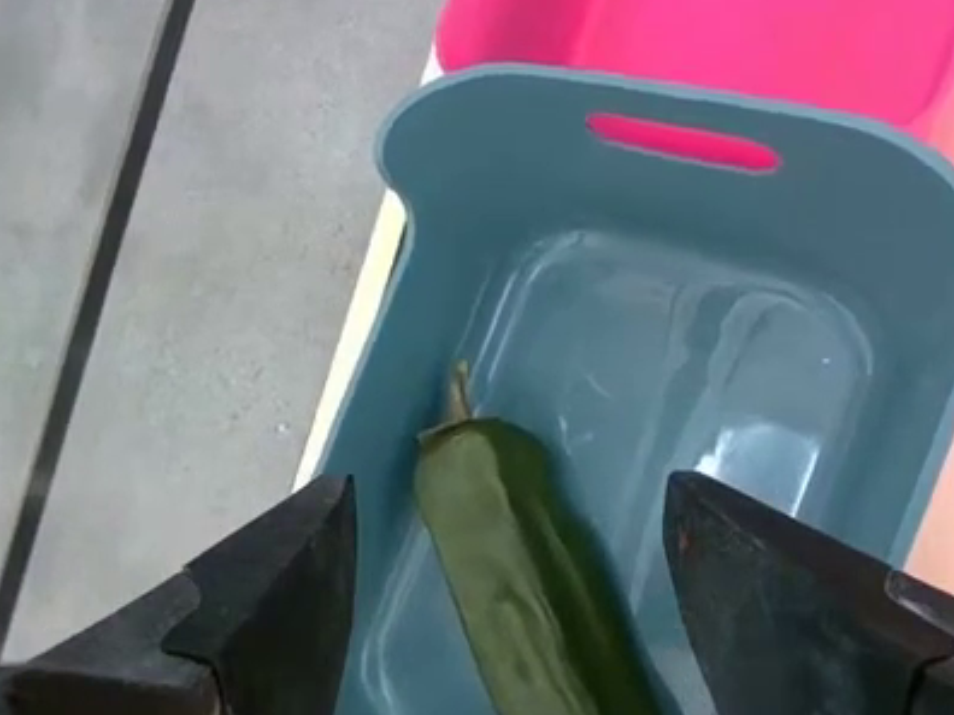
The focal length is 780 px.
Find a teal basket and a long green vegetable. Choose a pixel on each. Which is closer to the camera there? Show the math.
Teal basket: pixel (914, 251), depth ~ 16.3 cm
Long green vegetable: pixel (533, 586), depth ~ 21.0 cm
Depths: 16.3 < 21.0
Closer to the camera: teal basket
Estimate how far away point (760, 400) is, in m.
0.220
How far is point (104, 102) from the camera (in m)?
1.694
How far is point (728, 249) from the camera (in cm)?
22.2
